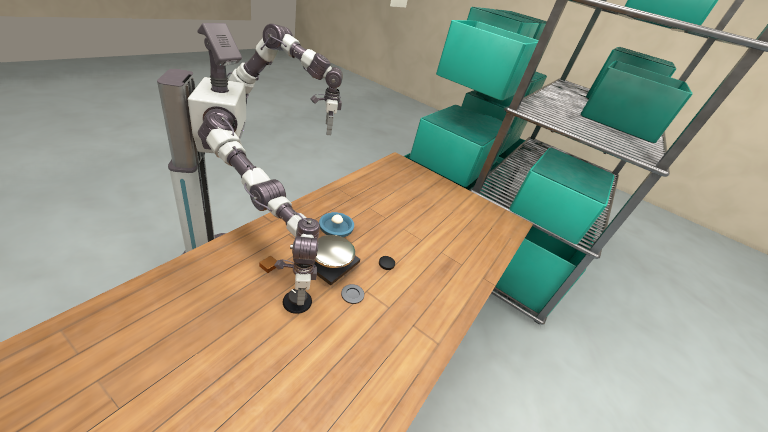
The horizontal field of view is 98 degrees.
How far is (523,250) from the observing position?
2316mm

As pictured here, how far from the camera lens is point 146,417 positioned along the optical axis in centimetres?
85.9

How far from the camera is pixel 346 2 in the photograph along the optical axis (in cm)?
589.6

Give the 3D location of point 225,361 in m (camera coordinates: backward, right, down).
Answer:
(-1.007, -0.472, 0.434)

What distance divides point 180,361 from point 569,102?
2.690 meters

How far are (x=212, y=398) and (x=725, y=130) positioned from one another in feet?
17.792

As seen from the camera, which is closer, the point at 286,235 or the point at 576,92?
the point at 286,235

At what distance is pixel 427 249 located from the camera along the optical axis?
1598mm

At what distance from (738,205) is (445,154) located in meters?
4.140

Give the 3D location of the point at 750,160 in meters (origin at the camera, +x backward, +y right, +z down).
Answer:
(-3.810, 4.132, -0.626)

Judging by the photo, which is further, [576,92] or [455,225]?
[576,92]

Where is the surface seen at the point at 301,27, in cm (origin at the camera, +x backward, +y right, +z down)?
(-667.4, -162.9, -372.3)

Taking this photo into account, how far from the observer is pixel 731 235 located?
13.681 feet

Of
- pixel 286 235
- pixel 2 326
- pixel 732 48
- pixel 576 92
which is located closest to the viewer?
pixel 286 235

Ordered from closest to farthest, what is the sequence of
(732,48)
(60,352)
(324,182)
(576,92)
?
(60,352) < (576,92) < (324,182) < (732,48)

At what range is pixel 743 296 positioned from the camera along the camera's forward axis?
325.7 centimetres

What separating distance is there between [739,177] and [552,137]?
2061 millimetres

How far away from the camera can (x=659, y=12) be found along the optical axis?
1996mm

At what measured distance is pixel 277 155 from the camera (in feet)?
11.507

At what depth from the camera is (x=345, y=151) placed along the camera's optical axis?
388.2 centimetres

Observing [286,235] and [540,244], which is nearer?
[286,235]

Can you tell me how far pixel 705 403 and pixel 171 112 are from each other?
11.407ft

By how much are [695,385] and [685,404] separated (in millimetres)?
238
